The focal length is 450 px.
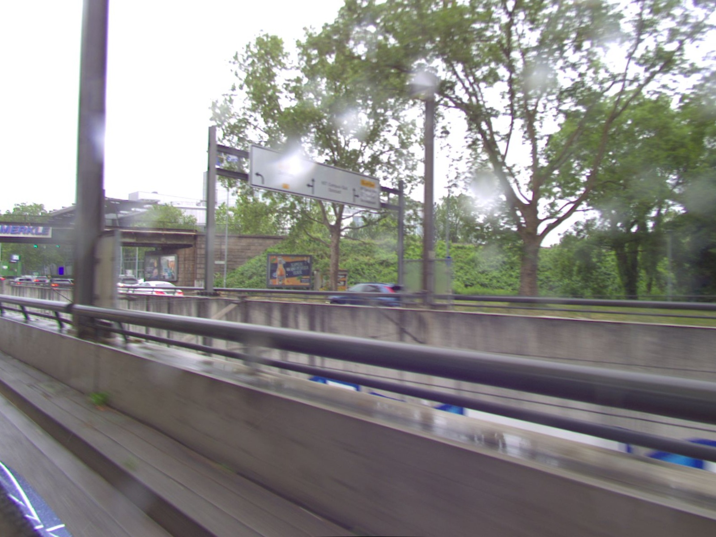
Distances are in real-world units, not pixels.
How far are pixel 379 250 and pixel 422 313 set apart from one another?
38.6m

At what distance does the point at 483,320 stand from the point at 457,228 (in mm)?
59232

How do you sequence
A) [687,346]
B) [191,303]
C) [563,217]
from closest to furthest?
[687,346]
[191,303]
[563,217]

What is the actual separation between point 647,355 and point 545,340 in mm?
1837

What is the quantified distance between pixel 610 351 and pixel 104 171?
897 cm

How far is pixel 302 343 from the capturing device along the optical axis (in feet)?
47.7

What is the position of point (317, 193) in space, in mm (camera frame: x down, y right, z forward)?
(-3722, -2086, 22842)

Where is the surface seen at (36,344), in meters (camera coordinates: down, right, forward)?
(1.05, -4.58, 6.53)

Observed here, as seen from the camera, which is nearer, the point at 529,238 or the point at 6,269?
the point at 529,238

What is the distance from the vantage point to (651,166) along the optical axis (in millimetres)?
26572

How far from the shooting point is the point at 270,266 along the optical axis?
38694mm

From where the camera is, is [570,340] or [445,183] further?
[445,183]

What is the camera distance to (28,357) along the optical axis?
6.79m

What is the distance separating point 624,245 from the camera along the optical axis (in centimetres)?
3328

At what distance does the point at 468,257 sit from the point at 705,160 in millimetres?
24407

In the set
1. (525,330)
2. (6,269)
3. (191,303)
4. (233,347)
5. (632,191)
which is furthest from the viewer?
(6,269)

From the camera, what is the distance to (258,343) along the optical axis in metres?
16.2

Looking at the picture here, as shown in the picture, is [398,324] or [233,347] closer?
[398,324]

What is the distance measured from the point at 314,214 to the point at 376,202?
599 inches

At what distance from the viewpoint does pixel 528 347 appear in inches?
373

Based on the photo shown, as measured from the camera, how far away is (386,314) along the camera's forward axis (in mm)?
12211

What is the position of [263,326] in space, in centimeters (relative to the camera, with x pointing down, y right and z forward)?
(200, -337, 1605)

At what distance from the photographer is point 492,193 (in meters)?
28.3
